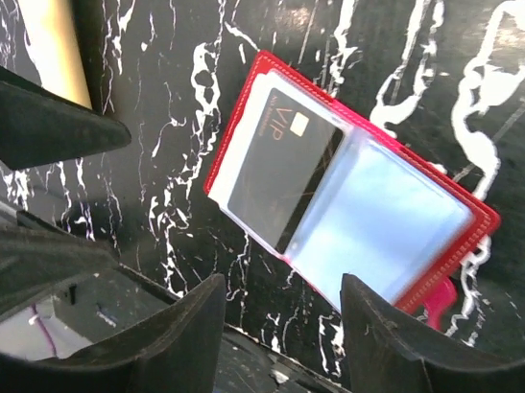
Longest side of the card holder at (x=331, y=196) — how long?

Approx. 156 mm.

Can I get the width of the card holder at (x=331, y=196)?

Approx. 96 mm.

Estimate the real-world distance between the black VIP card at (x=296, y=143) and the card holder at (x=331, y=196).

Approx. 36 mm.

